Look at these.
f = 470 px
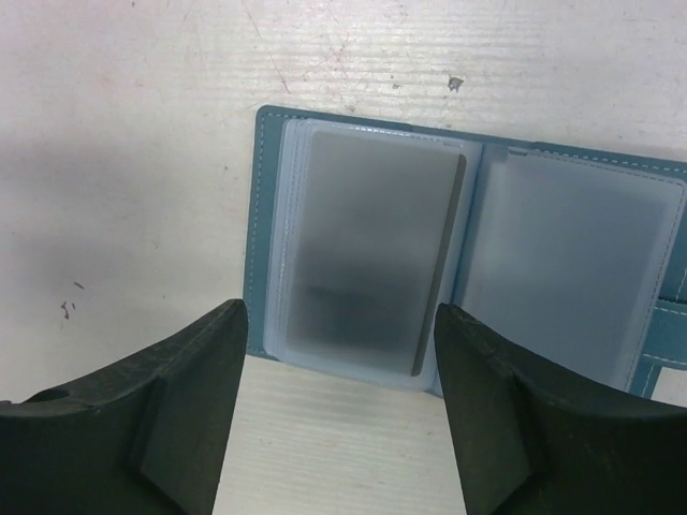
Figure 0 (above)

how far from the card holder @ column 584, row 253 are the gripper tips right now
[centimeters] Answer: 7.8
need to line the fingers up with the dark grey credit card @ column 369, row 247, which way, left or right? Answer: right
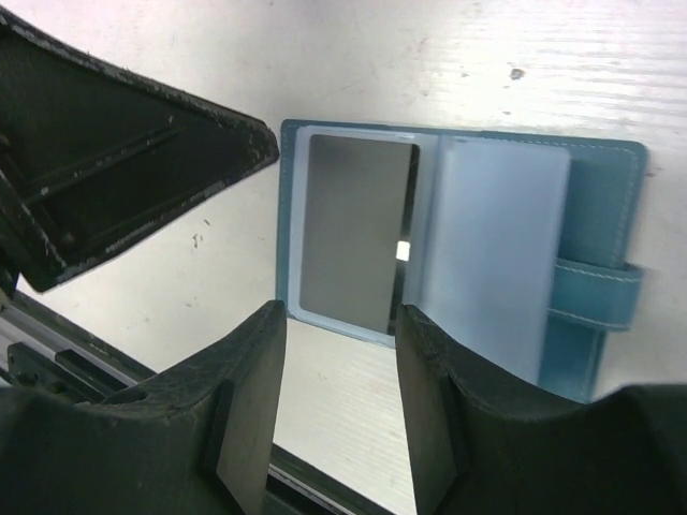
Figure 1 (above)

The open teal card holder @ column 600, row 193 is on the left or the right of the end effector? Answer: right
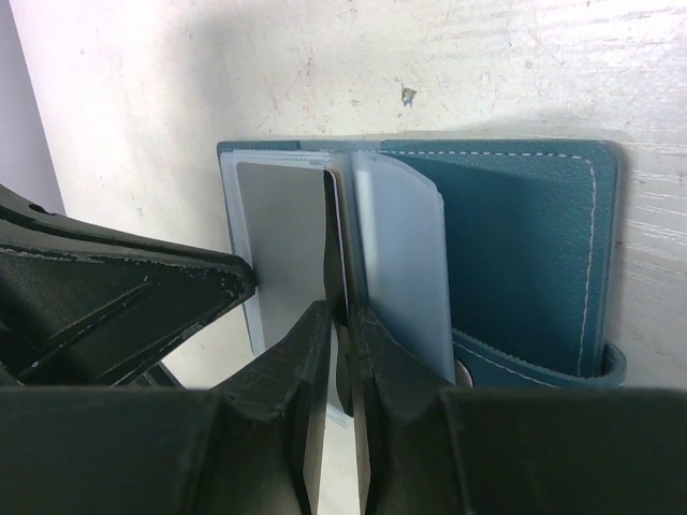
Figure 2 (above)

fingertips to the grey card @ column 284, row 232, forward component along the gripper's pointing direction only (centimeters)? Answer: 3.0
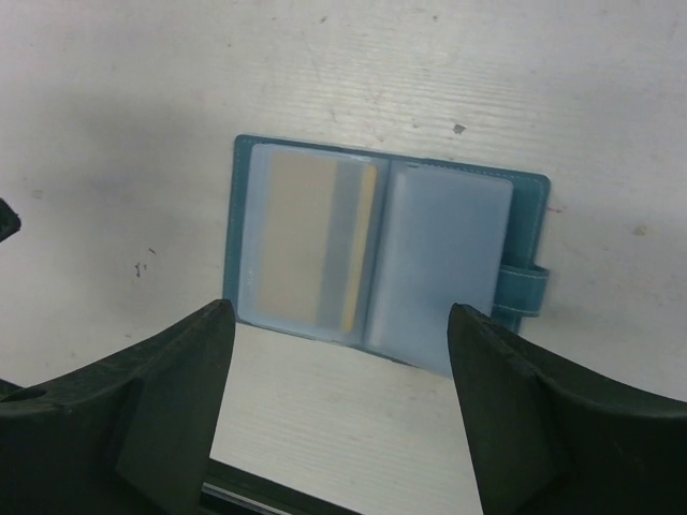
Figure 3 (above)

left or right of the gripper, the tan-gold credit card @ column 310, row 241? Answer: left
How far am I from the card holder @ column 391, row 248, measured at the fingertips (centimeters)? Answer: 8.5
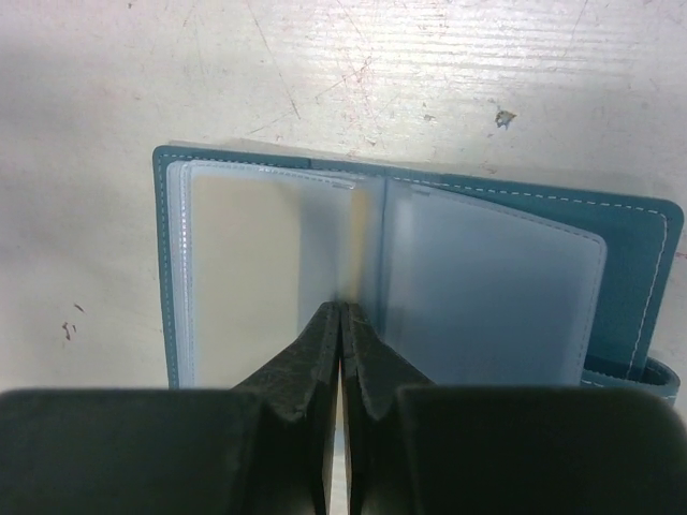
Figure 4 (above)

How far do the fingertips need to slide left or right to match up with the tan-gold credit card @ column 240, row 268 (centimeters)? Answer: left: 3.2
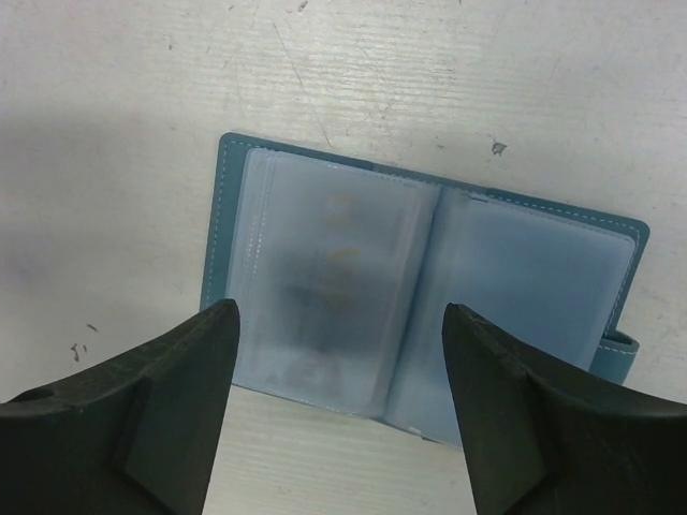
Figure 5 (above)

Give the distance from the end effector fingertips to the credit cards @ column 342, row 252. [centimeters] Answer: 3.0
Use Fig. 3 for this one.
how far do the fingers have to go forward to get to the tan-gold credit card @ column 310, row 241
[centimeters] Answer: 7.6
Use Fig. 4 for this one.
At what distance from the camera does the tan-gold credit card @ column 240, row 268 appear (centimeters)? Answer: 15.4
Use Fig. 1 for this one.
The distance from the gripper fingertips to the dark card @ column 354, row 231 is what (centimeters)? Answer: 7.2
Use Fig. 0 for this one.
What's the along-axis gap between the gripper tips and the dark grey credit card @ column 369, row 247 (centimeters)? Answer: 3.0
